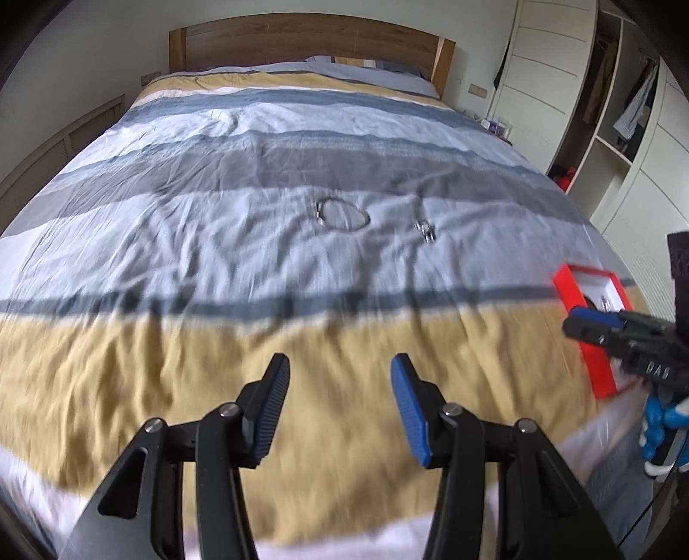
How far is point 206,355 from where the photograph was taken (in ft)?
0.604

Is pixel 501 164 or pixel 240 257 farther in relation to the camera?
pixel 501 164

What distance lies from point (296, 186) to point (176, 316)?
236 millimetres

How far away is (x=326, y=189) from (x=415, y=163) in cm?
22.0

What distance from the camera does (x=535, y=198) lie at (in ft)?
1.574

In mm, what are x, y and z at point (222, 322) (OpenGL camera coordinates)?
(-100, -27, -206)

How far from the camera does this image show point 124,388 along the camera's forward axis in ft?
0.477

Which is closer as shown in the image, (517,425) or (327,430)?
(517,425)

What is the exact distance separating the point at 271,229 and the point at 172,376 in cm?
18.5

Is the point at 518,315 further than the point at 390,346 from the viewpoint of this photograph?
Yes

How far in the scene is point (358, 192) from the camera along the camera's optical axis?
35.7cm

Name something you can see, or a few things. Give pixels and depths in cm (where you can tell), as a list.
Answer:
- wooden headboard (301, 38)
- striped duvet (258, 267): 24.6 cm
- thin silver bracelet (342, 215)
- red-rimmed white tray (578, 301)

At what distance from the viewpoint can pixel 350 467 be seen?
0.142 m

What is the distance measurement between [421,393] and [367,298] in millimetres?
156

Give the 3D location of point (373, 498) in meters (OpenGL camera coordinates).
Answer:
(0.021, -0.135, -0.132)

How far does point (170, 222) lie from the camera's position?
26.7cm

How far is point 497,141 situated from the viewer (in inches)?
30.61

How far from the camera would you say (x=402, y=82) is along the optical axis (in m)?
1.132
